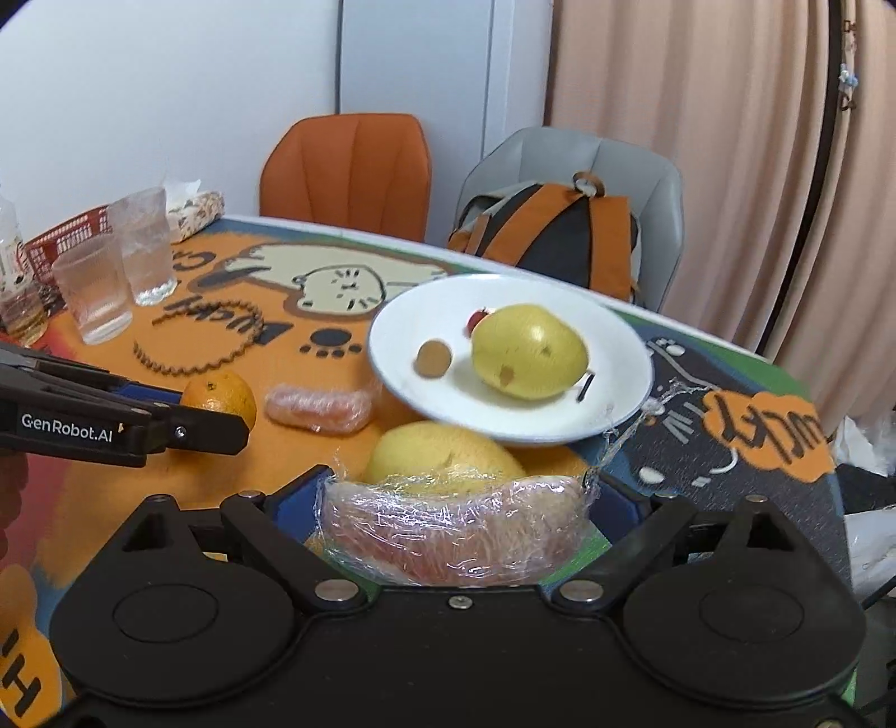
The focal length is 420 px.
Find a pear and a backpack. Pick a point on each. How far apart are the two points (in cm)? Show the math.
Pear: pixel (527, 352), depth ≈ 25.9 cm
Backpack: pixel (580, 236), depth ≈ 67.2 cm
Difference in the image plane ≈ 27.2 cm
Depth difference = 67.2 - 25.9 = 41.3 cm
Total distance = sqrt(difference in the image plane^2 + depth difference^2) = sqrt(27.2^2 + 41.3^2) = 49.5 cm
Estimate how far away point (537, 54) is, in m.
1.01
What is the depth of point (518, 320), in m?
0.27
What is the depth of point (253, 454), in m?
0.24
